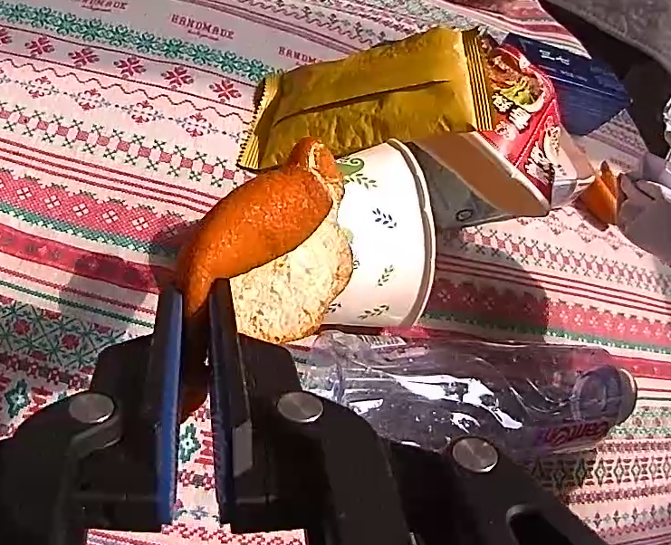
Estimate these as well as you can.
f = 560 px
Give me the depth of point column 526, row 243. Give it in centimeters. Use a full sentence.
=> Point column 526, row 243 lies at roughly 34.0 centimeters from the camera.
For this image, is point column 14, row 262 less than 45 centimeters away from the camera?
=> yes
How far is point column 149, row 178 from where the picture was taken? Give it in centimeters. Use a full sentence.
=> The z-distance from the camera to point column 149, row 178 is 26.1 centimeters.
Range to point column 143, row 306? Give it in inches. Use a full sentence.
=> Point column 143, row 306 sits 9.1 inches from the camera.
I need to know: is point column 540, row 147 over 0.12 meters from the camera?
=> yes
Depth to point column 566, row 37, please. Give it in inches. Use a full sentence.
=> Relative to the camera, point column 566, row 37 sits at a depth of 17.9 inches.
